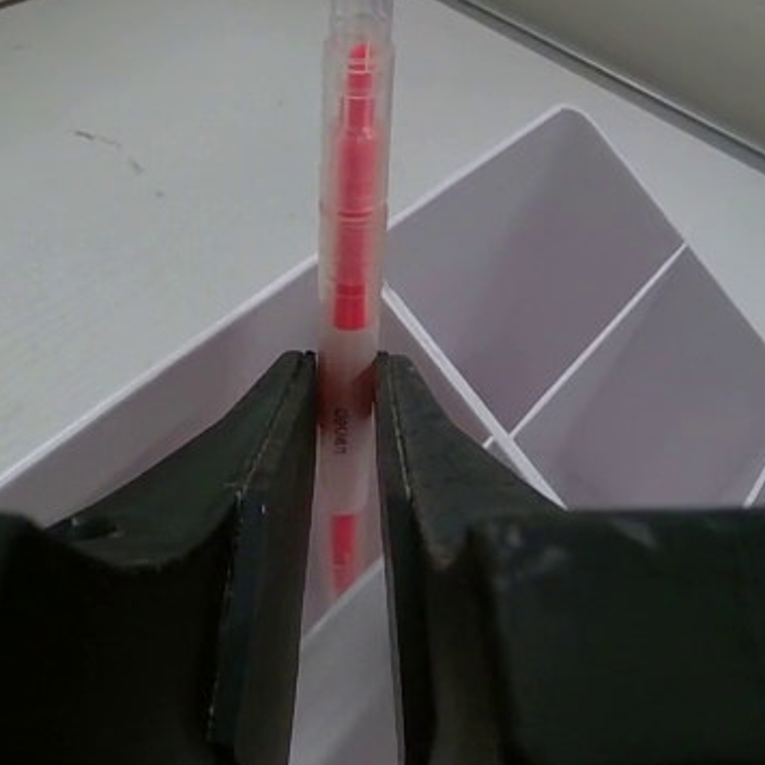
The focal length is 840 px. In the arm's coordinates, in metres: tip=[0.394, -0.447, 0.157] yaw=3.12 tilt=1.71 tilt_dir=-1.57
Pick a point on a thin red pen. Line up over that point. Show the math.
Thin red pen: pixel (355, 179)
Spot straight below the gripper: (344, 368)
Gap right in the image ≈ -0.004 m
Gap up in the image ≈ -0.003 m
Image right, in the arm's axes = (cos(yaw), sin(yaw)) = (cos(3.12), sin(3.12)) = (-1.000, 0.022)
Image up, in the arm's axes = (-sin(yaw), cos(yaw)) = (-0.022, -1.000)
Move = gap right · image right + gap up · image up = -0.004 · (-1.000, 0.022) + (-0.003) · (-0.022, -1.000) = (0.004, 0.003) m
Target = tip + move = (0.394, -0.447) + (0.004, 0.003) = (0.398, -0.444) m
Length of the move = √(0.004² + 0.003²) = 0.005 m
Lined up already (within 0.02 m)? 0.005 < 0.02, so yes
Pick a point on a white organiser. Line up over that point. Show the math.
White organiser: pixel (630, 372)
Spot straight below the gripper: (344, 368)
Gap right in the image ≈ 0.097 m
Gap up in the image ≈ 0.072 m
Image right, in the arm's axes = (cos(yaw), sin(yaw)) = (cos(3.12), sin(3.12)) = (-1.000, 0.022)
Image up, in the arm's axes = (-sin(yaw), cos(yaw)) = (-0.022, -1.000)
Move = gap right · image right + gap up · image up = 0.097 · (-1.000, 0.022) + 0.072 · (-0.022, -1.000) = (-0.099, -0.070) m
Target = tip + move = (0.394, -0.447) + (-0.099, -0.070) = (0.295, -0.517) m
Length of the move = √((-0.099)² + (-0.070)²) = 0.121 m
Lined up already (within 0.02 m)? 0.121 ≥ 0.02, so no
